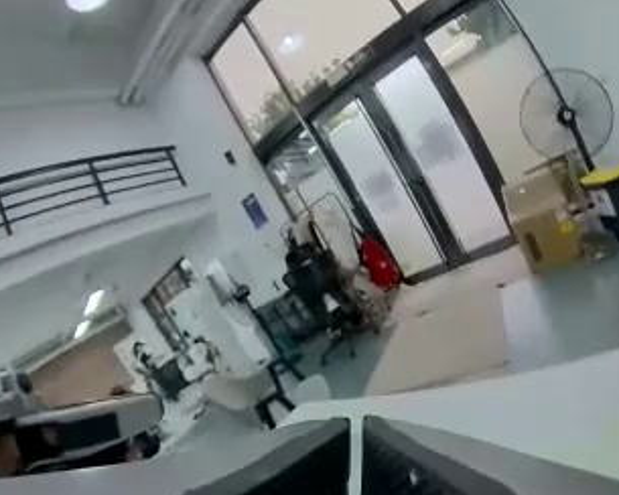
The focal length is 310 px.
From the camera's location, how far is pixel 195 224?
4.958 meters

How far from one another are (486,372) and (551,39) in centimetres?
291.8

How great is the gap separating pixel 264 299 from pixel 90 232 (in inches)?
100.35

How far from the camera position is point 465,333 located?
1.974m

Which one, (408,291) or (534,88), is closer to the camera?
(534,88)

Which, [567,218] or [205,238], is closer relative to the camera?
[567,218]

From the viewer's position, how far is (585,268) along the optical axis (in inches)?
66.62

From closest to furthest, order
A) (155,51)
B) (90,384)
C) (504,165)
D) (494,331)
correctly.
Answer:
1. (494,331)
2. (504,165)
3. (155,51)
4. (90,384)

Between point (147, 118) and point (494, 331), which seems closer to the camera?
point (494, 331)

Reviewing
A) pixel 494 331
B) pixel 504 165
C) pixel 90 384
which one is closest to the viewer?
pixel 494 331

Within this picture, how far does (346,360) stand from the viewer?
2.739 meters

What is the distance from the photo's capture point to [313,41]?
3.464 meters

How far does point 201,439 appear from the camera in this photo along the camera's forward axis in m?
2.939

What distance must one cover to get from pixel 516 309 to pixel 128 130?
565.3 centimetres

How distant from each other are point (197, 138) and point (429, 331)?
13.785 ft

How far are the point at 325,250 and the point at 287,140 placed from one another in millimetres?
1928

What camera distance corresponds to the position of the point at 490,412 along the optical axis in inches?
14.00

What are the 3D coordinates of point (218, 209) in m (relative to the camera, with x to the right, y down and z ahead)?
(-1.407, -0.581, 4.714)

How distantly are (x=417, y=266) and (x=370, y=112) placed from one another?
193.1 centimetres

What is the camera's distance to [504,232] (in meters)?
2.906

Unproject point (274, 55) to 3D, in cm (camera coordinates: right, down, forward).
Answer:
(-51.4, -255.6, 380.8)

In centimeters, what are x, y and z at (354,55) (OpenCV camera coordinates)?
(45.3, -220.4, 320.7)

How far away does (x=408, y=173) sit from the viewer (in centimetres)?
332.9
